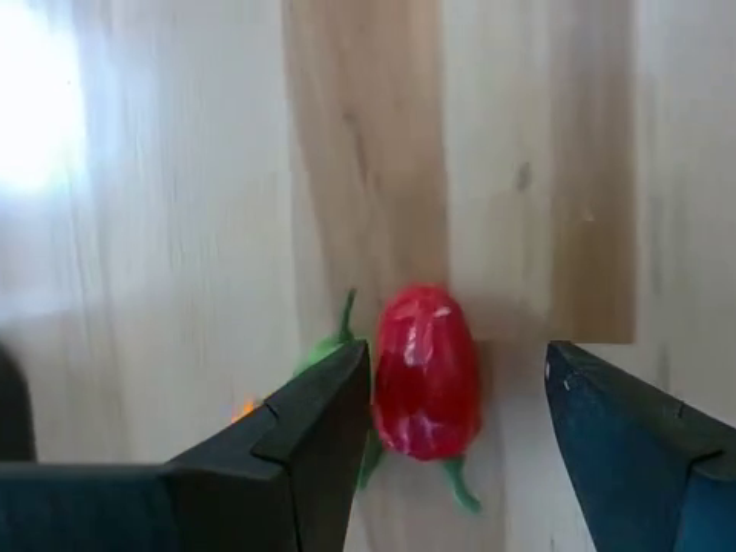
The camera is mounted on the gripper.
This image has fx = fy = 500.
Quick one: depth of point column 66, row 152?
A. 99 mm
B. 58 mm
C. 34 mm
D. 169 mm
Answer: D.
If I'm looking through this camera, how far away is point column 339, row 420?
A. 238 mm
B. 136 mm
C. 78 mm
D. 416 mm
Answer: C.
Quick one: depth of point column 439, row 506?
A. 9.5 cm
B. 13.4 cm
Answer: B.
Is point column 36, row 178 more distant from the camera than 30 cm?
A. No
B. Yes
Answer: A.
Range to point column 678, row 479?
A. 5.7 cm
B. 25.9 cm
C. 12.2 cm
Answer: A.
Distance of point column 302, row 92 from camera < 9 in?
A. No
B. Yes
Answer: B.
